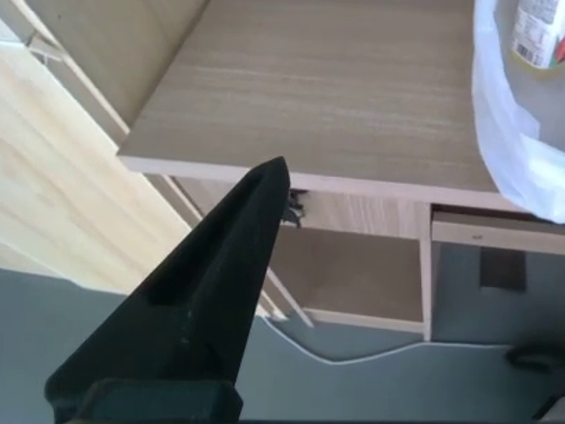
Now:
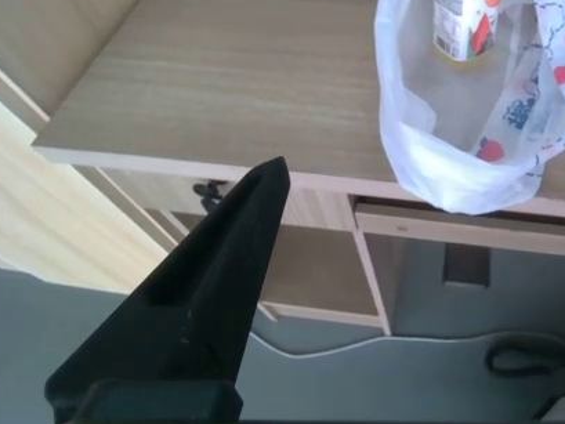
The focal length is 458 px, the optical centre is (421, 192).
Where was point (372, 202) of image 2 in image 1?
[446, 210]
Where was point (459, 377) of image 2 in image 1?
[501, 383]
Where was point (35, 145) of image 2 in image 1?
[119, 155]
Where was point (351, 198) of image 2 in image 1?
[431, 206]
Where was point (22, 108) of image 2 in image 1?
[104, 117]
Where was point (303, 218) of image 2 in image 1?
[376, 227]
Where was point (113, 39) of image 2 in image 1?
[185, 46]
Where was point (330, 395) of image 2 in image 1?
[372, 402]
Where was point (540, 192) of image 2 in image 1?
out of view
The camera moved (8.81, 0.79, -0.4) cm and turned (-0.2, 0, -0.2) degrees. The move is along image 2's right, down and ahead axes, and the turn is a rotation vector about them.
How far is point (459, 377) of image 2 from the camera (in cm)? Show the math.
Same point in image 1: (501, 383)
Lens distortion: small
With the camera's turn undone = (501, 383) rotated by (0.2, 0, 0.2) degrees = (500, 381)
Parallax in x = 500 - 459 = 41 px
Pixels from centre = 500 - 421 = 79 px
Depth = (focal length × move right - pixels from centre × move ahead) / parallax = (458 × 8.81 - 79 × (-0.4)) / 41 = (4034.98 - (-31.6)) / 41 = 4066.58 / 41 = 99.2 cm
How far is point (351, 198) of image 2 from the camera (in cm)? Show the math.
Same point in image 1: (431, 206)
Lens distortion: small
With the camera's turn undone = (431, 206) rotated by (0.2, 0, 0.2) degrees = (431, 204)
Parallax in x = 431 - 351 = 80 px
Pixels from centre = 431 - 421 = 10 px
Depth = (focal length × move right - pixels from centre × move ahead) / parallax = (458 × 8.81 - 10 × (-0.4)) / 80 = (4034.98 - (-4)) / 80 = 4038.98 / 80 = 50.5 cm
